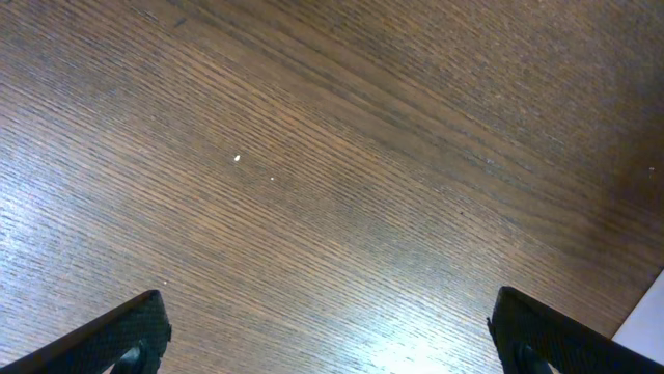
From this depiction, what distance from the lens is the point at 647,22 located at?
159 mm

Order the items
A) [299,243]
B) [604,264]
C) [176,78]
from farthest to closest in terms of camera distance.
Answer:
[604,264] > [299,243] > [176,78]

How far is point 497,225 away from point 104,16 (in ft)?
0.660

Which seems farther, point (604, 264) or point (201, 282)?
point (604, 264)

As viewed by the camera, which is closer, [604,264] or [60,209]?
[60,209]

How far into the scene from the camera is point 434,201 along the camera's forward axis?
166 mm

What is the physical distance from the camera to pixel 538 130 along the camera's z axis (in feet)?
0.538

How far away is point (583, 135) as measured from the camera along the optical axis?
0.549 ft

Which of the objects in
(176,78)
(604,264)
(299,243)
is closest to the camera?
(176,78)

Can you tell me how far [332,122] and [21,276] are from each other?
15.8 centimetres

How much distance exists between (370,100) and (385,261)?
0.079 meters

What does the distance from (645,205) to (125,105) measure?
0.263m

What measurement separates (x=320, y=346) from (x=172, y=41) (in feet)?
0.524

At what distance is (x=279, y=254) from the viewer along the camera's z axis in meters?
0.163

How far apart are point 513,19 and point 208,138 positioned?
0.485 ft

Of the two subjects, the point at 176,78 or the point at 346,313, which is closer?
the point at 176,78

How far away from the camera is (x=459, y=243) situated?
0.172m

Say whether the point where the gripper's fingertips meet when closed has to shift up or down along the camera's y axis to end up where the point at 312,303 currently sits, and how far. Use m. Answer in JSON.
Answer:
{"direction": "down", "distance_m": 0.025}

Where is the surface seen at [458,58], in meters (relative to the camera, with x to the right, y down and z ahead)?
(0.057, -0.059, 0.153)

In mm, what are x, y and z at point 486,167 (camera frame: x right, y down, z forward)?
(75, -10, 165)

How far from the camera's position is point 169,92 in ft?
0.467

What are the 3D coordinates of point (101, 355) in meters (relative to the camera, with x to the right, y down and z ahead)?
(-0.048, 0.035, 0.069)

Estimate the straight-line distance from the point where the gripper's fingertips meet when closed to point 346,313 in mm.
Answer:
84

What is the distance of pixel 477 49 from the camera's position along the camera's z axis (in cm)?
15.3

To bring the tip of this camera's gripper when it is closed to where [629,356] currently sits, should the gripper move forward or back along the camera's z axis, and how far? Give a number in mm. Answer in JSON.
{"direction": "back", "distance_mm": 36}

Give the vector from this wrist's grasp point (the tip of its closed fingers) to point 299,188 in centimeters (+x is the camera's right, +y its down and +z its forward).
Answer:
(-1.5, -3.3, 6.2)

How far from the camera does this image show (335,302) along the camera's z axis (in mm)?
171
